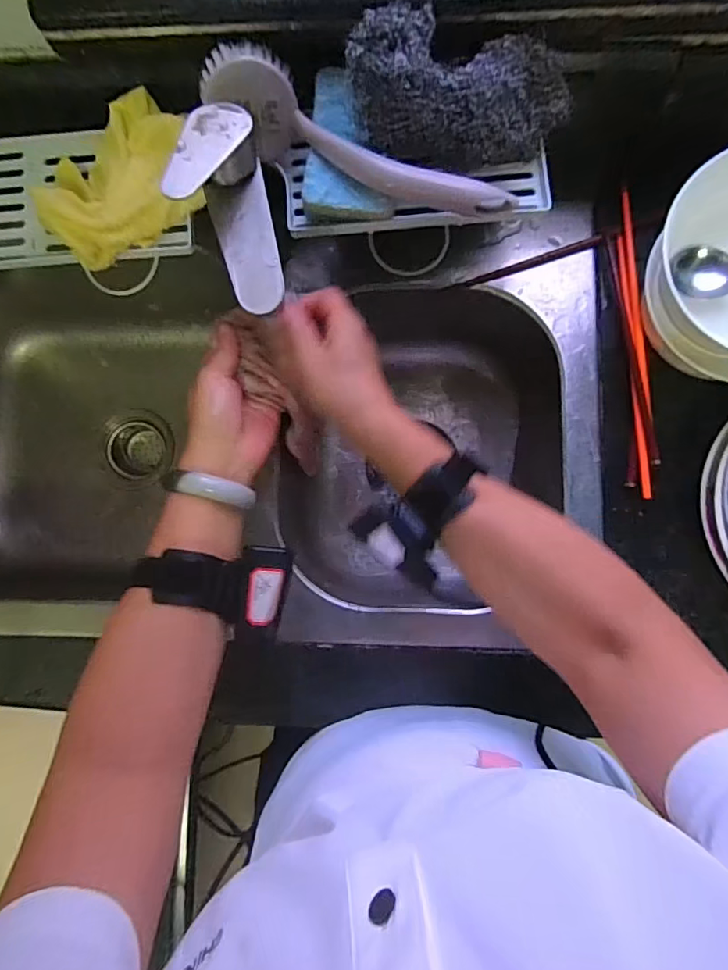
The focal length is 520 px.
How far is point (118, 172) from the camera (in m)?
0.39
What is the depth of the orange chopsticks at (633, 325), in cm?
46.1
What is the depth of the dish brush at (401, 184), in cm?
38.6
